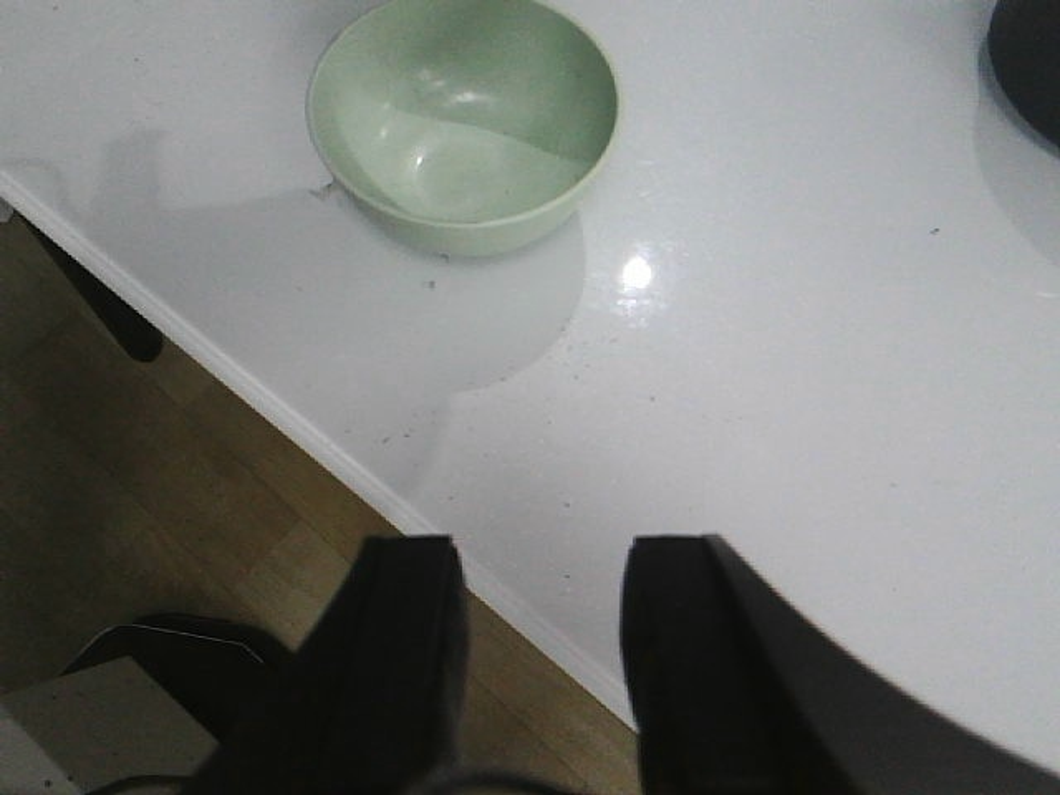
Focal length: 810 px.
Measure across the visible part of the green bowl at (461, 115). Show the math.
Actual size ≈ 12.7 cm
Edge pixels: (310, 127), (613, 127)
Apparent size = 613 - 310 = 303 px
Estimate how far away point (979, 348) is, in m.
0.372
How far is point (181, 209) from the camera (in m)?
0.392
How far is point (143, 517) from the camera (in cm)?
113.6
